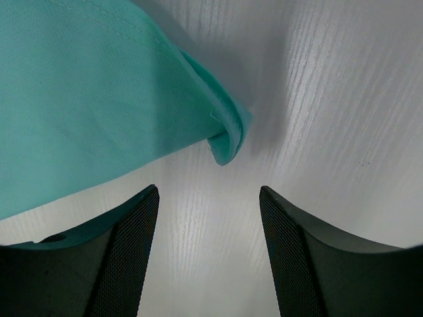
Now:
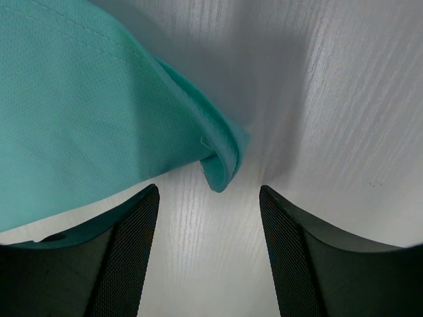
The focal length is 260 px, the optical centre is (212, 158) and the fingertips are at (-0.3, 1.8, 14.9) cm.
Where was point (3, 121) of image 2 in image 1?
[36, 101]
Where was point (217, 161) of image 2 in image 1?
[223, 137]
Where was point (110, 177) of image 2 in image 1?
[127, 155]
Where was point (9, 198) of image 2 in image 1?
[33, 176]
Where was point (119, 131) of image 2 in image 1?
[137, 111]
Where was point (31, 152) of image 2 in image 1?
[57, 130]
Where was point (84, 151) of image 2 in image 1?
[105, 129]
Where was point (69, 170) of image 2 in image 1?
[90, 147]
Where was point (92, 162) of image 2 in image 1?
[112, 140]
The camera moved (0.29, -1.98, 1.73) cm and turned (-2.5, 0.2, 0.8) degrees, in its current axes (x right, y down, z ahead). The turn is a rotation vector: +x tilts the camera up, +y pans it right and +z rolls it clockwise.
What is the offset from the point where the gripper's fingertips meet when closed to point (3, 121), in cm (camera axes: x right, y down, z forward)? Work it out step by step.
Same point in image 1: (36, 101)
Lens distortion: small
Without the rotation = (36, 101) rotated by (2.5, -0.2, -0.8) degrees = (32, 91)
Parallax in y = 91 − 121 = -30 px
Pixels from centre = 91 − 158 = -67 px
Depth = (focal length × move down − pixels from centre × move ahead) ÷ parallax = (260 × (-1.98) − (-67) × 1.73) ÷ (-30) = (-514.8 − (-115.91)) ÷ (-30) = -398.89 ÷ (-30) = 13.3 cm
Right of the camera = (x − centre x) × depth ÷ focal length = (3 − 212) × 13.3 ÷ 260 = -10.7 cm
Down from the camera = (y − centre y) × depth ÷ focal length = (121 − 158) × 13.3 ÷ 260 = -1.9 cm
Offset = (right, down, depth) − fingertips = (-10.7, -1.9, 13.3) − (-0.3, 1.8, 14.9) = (-10.4, -3.7, -1.6) cm
If I closed now, would that point be between the fingertips? no
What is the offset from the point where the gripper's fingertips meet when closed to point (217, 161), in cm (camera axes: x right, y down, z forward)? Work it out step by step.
Same point in image 1: (223, 137)
Lens distortion: small
Without the rotation = (223, 137) rotated by (2.5, -0.2, -0.8) degrees = (222, 125)
Parallax in y = 125 − 161 = -36 px
Pixels from centre = 125 − 158 = -33 px
Depth = (focal length × move down − pixels from centre × move ahead) ÷ parallax = (260 × (-1.98) − (-33) × 1.73) ÷ (-36) = (-514.8 − (-57.09)) ÷ (-36) = -457.71 ÷ (-36) = 12.7 cm
Right of the camera = (x − centre x) × depth ÷ focal length = (217 − 212) × 12.7 ÷ 260 = 0.2 cm
Down from the camera = (y − centre y) × depth ÷ focal length = (161 − 158) × 12.7 ÷ 260 = 0.1 cm
Offset = (right, down, depth) − fingertips = (0.2, 0.1, 12.7) − (-0.3, 1.8, 14.9) = (0.5, -1.7, -2.2) cm
If I closed now, would that point be between the fingertips? no
